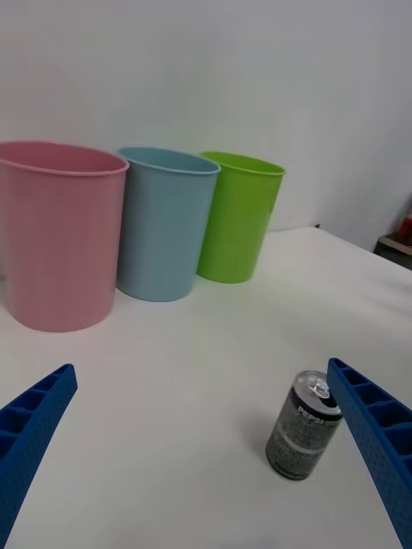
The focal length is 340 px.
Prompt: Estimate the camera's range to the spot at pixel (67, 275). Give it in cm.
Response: It's about 42.6 centimetres away.

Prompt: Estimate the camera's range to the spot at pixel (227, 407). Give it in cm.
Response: It's about 40.5 centimetres away.

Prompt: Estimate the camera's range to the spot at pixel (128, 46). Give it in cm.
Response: It's about 49.7 centimetres away.

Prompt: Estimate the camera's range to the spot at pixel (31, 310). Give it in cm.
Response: It's about 44.5 centimetres away.

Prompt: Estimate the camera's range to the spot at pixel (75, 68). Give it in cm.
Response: It's about 46.8 centimetres away.

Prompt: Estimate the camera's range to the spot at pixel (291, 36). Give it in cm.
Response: It's about 67.6 centimetres away.

